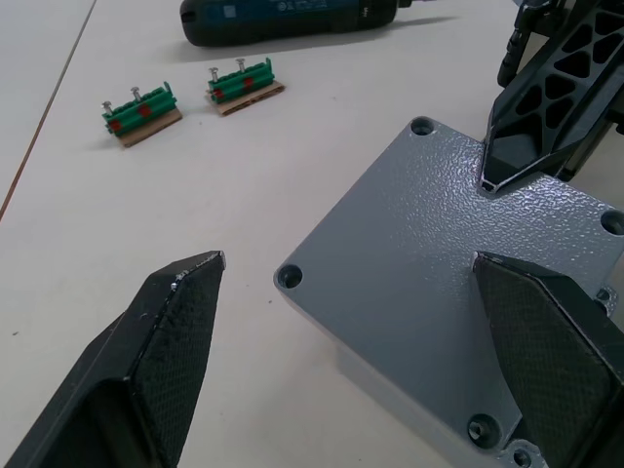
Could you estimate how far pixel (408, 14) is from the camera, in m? 0.322 m
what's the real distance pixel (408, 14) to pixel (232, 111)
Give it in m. 0.179 m
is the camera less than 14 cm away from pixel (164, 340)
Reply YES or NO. YES
